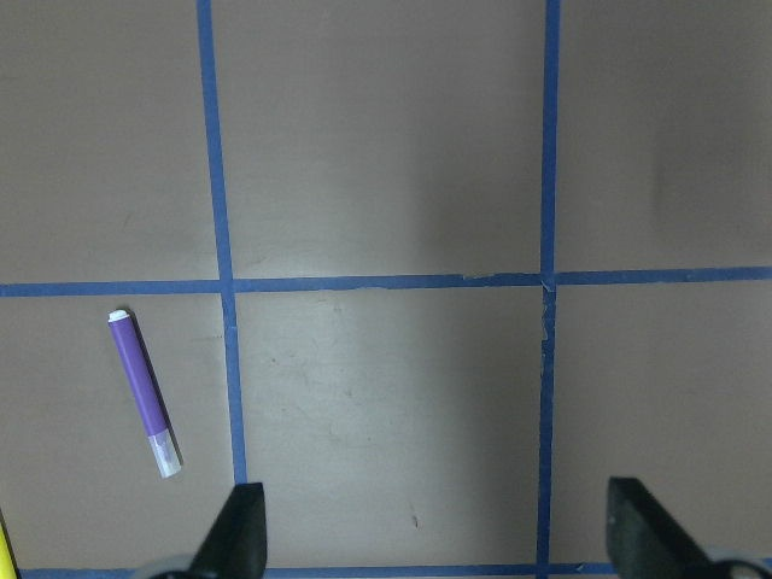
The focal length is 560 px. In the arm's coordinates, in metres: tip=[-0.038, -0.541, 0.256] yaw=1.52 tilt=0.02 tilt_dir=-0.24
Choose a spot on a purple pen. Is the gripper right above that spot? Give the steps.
Purple pen: at (122, 326)
Spot straight below the gripper: (409, 321)
Offset right in the picture ≈ -0.212 m
Offset up in the picture ≈ 0.002 m
Picture right, in the arm's axes = (cos(yaw), sin(yaw)) = (cos(1.52), sin(1.52)) = (0.051, 0.999)
Picture up, in the arm's axes = (-sin(yaw), cos(yaw)) = (-0.999, 0.051)
Move = offset right × picture right + offset up × picture up = -0.212 × (0.051, 0.999) + 0.002 × (-0.999, 0.051) = (-0.013, -0.212) m
New position = tip + move = (-0.038, -0.541) + (-0.013, -0.212) = (-0.051, -0.753) m
Length of the move = √((-0.013)² + (-0.212)²) = 0.212 m
Lined up (within 0.02 m)? 0.212 ≥ 0.02, so no
